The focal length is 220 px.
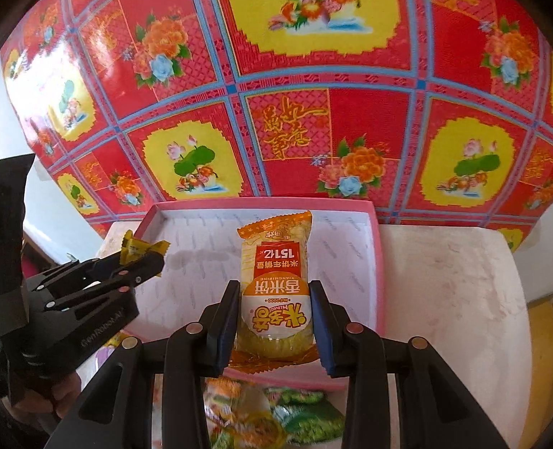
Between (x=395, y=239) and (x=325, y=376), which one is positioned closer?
(x=325, y=376)

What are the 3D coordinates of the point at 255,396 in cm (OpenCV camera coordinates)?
(-1.7, 13.9, 13.8)

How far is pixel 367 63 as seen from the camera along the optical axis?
0.12 m

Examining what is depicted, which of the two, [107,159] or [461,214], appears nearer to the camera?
[461,214]

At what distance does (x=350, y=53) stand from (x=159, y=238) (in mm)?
298

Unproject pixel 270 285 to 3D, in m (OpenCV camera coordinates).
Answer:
(-0.003, 0.031, 0.110)

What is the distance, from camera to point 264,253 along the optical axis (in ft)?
0.41

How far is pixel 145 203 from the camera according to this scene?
280 mm

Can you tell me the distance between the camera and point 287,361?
0.300ft

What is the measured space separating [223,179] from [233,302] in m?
0.16

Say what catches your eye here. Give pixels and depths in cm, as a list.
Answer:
- orange rice-cracker packet (275, 276): 11.3 cm

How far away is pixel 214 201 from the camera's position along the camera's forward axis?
25.3 cm

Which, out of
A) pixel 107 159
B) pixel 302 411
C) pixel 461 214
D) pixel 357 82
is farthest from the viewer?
pixel 107 159

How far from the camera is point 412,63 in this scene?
0.10 m

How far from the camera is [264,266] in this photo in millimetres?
118

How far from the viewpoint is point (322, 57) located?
120mm

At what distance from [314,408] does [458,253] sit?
21.1 centimetres

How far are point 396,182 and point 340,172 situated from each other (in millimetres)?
59
